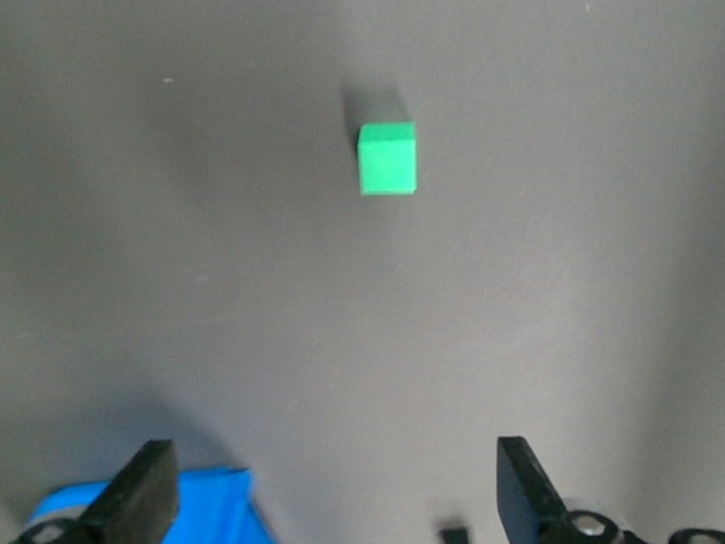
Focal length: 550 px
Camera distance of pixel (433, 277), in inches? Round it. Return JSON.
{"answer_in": 17}
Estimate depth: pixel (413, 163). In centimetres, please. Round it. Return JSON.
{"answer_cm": 35}
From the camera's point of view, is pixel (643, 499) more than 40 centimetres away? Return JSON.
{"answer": true}
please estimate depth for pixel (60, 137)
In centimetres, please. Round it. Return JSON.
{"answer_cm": 39}
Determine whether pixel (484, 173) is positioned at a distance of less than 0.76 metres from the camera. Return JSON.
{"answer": true}
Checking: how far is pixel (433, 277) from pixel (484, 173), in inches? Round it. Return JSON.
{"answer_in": 4}
